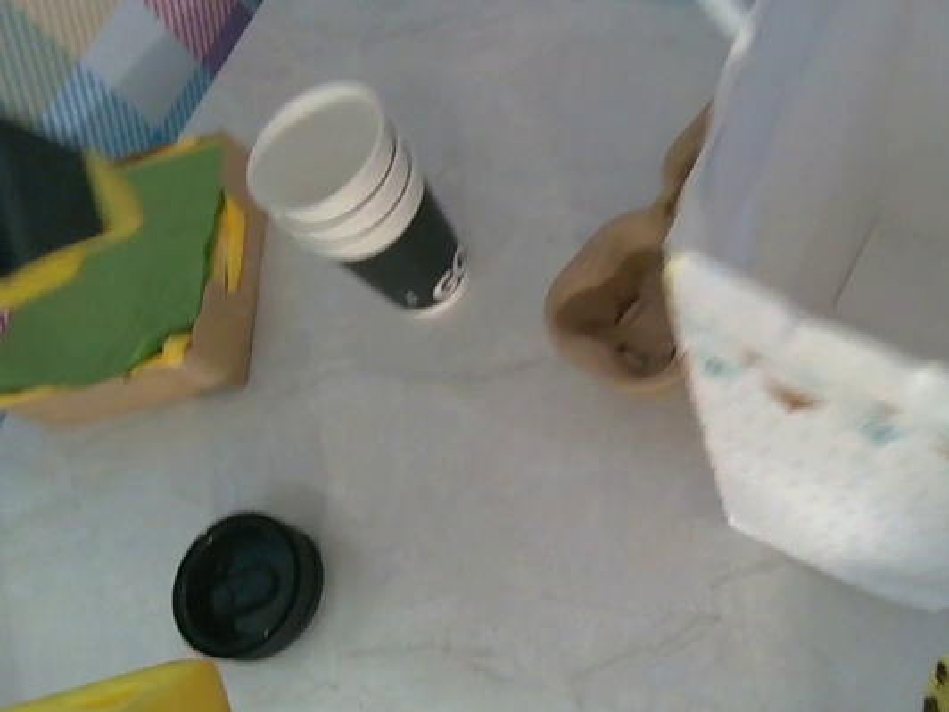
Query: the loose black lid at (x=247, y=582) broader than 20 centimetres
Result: no
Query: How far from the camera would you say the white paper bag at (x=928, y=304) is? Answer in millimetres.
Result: Its depth is about 399 millimetres.
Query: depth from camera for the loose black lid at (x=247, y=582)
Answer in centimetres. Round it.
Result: The camera is 45 centimetres from the loose black lid at (x=247, y=582).
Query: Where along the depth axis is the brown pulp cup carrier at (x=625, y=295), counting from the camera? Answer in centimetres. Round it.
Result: 44 centimetres or so.
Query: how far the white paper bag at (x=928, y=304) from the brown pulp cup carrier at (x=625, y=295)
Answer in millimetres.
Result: Around 176 millimetres.
